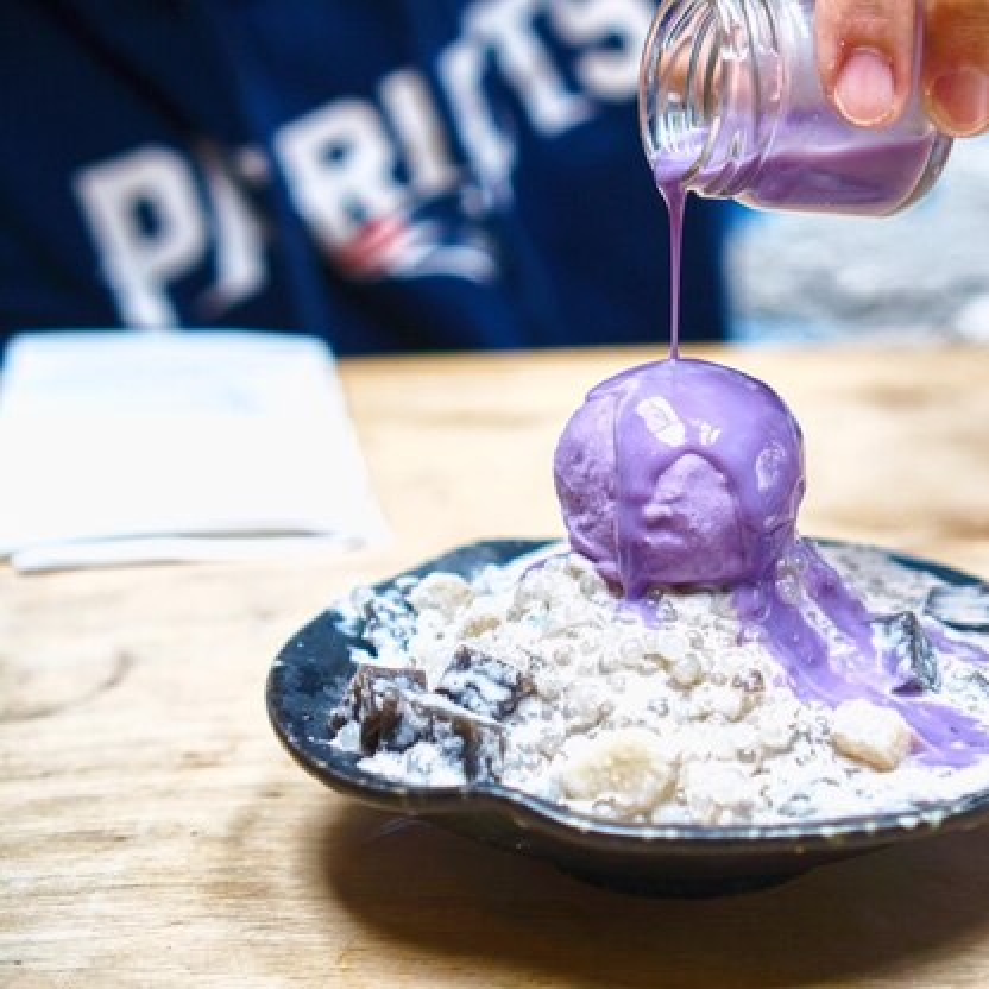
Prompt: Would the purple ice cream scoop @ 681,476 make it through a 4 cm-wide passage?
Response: no

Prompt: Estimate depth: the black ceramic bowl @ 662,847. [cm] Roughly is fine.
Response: 59 cm

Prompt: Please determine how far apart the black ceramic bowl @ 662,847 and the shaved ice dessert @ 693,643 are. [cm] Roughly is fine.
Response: 9 cm

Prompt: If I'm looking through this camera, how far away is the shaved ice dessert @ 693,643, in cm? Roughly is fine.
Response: 67 cm

